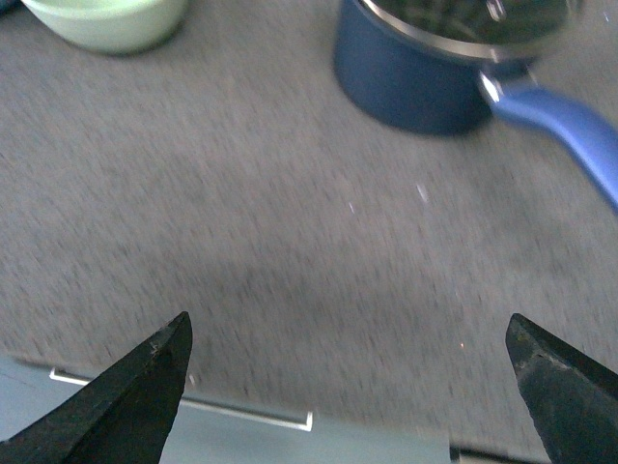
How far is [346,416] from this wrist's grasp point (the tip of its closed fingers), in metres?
0.140

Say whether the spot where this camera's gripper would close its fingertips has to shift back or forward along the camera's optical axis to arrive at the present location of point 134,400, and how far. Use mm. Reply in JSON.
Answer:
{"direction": "back", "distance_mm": 27}

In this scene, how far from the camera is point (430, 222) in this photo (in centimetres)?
27.1

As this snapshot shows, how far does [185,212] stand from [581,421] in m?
0.239

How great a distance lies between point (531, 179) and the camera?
11.50 inches

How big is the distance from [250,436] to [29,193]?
0.716 ft

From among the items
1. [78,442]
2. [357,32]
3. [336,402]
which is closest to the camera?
[78,442]

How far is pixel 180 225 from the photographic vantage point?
258 millimetres

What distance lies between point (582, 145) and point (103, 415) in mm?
233

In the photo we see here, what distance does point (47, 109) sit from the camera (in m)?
0.292

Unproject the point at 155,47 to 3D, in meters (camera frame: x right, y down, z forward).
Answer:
(-0.131, -0.161, 0.325)

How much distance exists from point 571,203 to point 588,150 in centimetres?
10.8

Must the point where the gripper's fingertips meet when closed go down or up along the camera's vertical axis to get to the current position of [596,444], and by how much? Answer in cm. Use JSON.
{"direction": "down", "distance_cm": 1.8}

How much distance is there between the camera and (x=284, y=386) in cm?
22.0

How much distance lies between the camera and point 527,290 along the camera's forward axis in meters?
0.254

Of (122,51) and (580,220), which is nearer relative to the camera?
(580,220)

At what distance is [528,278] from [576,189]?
9.2 cm

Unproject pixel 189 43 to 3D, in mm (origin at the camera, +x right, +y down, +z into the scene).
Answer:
(-103, -167, 330)

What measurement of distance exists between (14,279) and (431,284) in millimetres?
263

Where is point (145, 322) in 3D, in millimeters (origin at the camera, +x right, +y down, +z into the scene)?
(-99, 52, 231)

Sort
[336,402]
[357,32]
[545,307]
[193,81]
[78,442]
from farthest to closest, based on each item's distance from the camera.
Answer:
[193,81]
[357,32]
[545,307]
[336,402]
[78,442]

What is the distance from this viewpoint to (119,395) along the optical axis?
70 mm

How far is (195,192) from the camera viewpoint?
0.884ft

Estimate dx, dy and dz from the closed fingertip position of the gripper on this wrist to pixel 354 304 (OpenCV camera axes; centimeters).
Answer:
(2.1, 2.0, 14.2)

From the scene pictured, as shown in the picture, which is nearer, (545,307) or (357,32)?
(545,307)

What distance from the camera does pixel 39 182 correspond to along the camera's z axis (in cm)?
26.6

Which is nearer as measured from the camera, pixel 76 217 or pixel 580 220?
pixel 76 217
